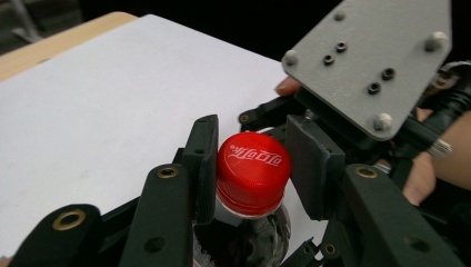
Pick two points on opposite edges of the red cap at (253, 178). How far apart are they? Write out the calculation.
True size ~ 3.6 cm
Edge pixels: (252, 217), (255, 133)
Apparent size = sqrt((255 - 252)**2 + (217 - 133)**2) = 84 px
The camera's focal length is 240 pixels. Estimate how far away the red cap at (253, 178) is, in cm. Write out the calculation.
Distance = focal length * true size / apparent size = 240 * 3.6 / 84 = 10.3 cm
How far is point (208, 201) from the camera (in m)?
0.08
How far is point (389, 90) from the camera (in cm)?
9.4
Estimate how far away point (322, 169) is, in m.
0.08
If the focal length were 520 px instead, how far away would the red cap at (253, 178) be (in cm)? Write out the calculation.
Distance = focal length * true size / apparent size = 520 * 3.6 / 84 = 22.3 cm
